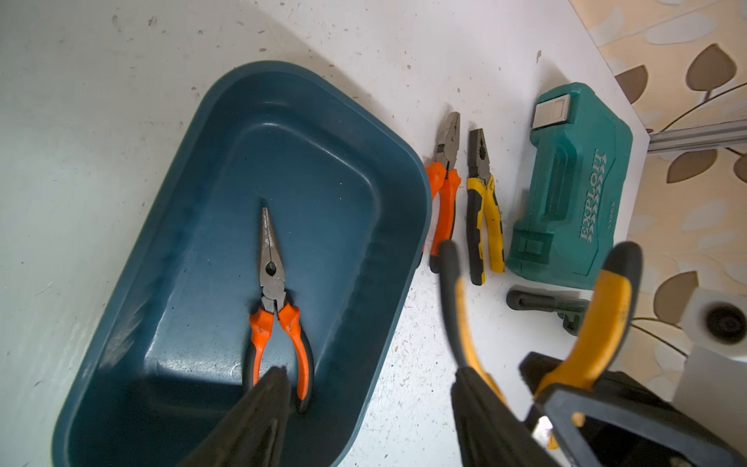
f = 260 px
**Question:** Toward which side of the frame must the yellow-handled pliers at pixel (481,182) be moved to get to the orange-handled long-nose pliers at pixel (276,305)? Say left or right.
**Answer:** left

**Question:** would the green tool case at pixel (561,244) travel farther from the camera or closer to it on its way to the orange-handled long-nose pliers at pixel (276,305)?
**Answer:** closer

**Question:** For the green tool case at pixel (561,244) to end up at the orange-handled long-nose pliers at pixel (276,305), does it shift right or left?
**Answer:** left

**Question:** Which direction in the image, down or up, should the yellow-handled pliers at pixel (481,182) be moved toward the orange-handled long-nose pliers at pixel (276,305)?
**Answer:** down

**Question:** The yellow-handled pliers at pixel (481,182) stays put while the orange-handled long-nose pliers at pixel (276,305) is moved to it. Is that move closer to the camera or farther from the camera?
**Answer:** farther

